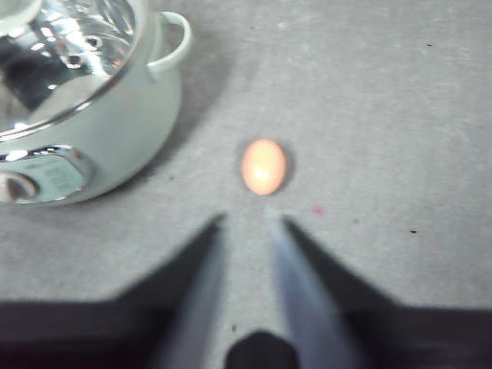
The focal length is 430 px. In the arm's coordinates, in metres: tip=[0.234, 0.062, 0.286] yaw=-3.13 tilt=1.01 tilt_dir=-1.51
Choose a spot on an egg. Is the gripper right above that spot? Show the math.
Egg: at (263, 167)
Where the gripper would land: below the image
Error right in the image ≈ -0.009 m
Error up in the image ≈ 0.167 m
Image right, in the arm's axes = (cos(yaw), sin(yaw)) = (cos(-3.13), sin(-3.13)) = (-1.000, -0.012)
Image up, in the arm's axes = (-sin(yaw), cos(yaw)) = (0.012, -1.000)
Move = error right × image right + error up × image up = -0.009 × (-1.000, -0.012) + 0.167 × (0.012, -1.000) = (0.011, -0.167) m
Goal = tip + move = (0.234, 0.062) + (0.011, -0.167) = (0.245, -0.105) m
Distance to move = √(0.011² + (-0.167)²) = 0.167 m
Lined up (within 0.02 m)? 0.167 ≥ 0.02, so no
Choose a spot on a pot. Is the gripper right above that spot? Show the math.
Pot: at (106, 128)
Where the gripper would land: below the image
Error right in the image ≈ -0.143 m
Error up in the image ≈ 0.172 m
Image right, in the arm's axes = (cos(yaw), sin(yaw)) = (cos(-3.13), sin(-3.13)) = (-1.000, -0.012)
Image up, in the arm's axes = (-sin(yaw), cos(yaw)) = (0.012, -1.000)
Move = error right × image right + error up × image up = -0.143 × (-1.000, -0.012) + 0.172 × (0.012, -1.000) = (0.145, -0.170) m
Goal = tip + move = (0.234, 0.062) + (0.145, -0.170) = (0.379, -0.108) m
Distance to move = √(0.145² + (-0.170)²) = 0.223 m
Lined up (within 0.02 m)? 0.223 ≥ 0.02, so no
